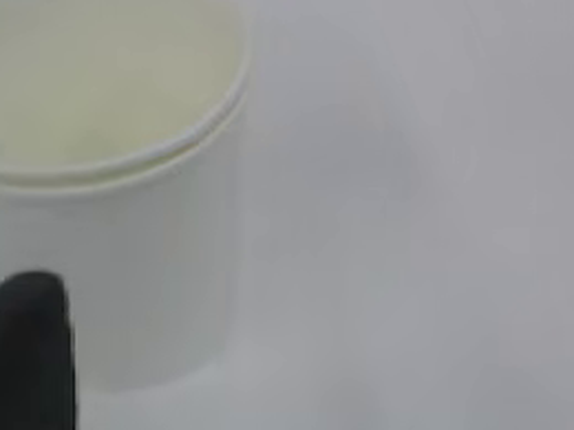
When the point at column 14, row 144 and the point at column 438, row 27 are compared by distance to the camera, the closer is the point at column 14, row 144.
From where the picture was taken, the point at column 25, row 325 is about 10.9 centimeters away.
The photo places the point at column 325, row 382 at a depth of 28.7 centimeters.
distance from the point at column 14, row 144 to the point at column 438, row 27 is roughly 18.4 centimeters
